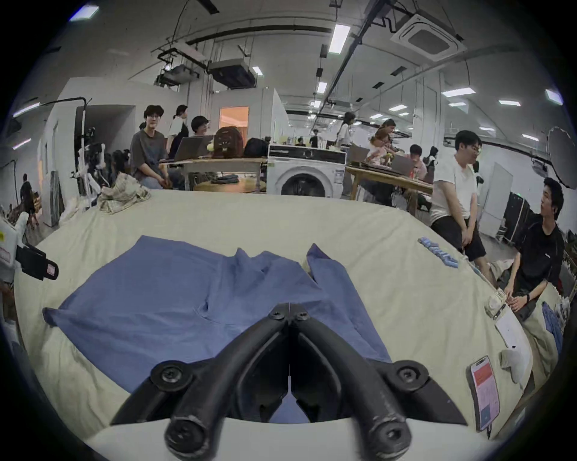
What's the 3D distance the point at column 171, row 196 to the point at column 199, row 151? Roughly 2.7 feet in a straight line.
Does the point at column 328, row 196 lie beyond 8 feet of the camera? (Y/N) N
How far back from the lens is the point at column 199, row 151? The point at column 199, row 151 sits about 4.5 feet away.
which is deeper the point at column 171, row 196 or the point at column 156, row 174 The point at column 156, row 174 is more distant.
